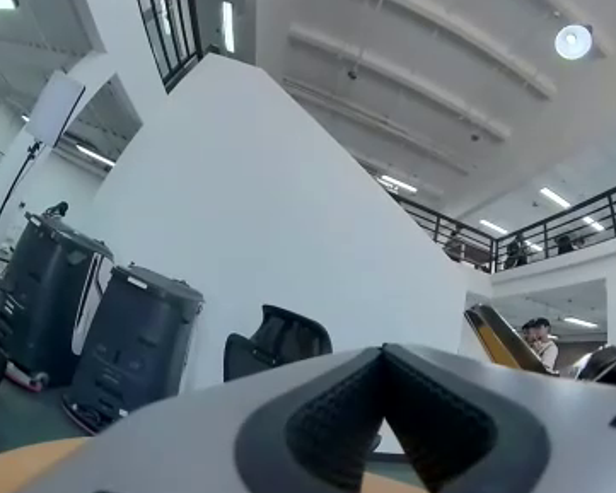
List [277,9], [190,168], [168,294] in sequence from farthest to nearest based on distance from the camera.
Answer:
1. [277,9]
2. [190,168]
3. [168,294]

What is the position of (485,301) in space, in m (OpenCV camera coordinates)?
(4.127, 1.439, 5.164)

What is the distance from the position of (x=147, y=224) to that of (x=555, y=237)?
717.0cm

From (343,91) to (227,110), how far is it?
452.1cm

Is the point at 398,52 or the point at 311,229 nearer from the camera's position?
the point at 311,229

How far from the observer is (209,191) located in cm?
261.0

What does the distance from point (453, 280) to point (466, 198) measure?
19.567 feet

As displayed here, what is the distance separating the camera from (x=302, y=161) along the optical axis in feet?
9.434

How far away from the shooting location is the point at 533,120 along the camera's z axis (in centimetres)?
420.6

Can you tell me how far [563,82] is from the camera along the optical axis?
117.17 inches

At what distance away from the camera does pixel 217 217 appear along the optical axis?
2.562 metres

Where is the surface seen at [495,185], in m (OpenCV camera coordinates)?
(5.337, -1.734, 5.962)

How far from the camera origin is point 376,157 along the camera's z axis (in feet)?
26.220

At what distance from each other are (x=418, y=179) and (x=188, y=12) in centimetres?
795.9

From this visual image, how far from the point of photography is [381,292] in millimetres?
2659

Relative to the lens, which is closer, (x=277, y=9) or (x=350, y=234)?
(x=350, y=234)

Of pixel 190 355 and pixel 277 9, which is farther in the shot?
pixel 277 9

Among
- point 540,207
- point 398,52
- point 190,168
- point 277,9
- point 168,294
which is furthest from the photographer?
point 540,207

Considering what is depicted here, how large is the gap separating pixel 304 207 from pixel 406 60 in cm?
467.8

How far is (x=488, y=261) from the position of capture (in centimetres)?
527.2

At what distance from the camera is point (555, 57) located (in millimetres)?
2674

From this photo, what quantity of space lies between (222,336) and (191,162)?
1.732 m

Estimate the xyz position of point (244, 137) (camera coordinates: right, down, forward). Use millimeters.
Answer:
(-751, -1200, 2824)
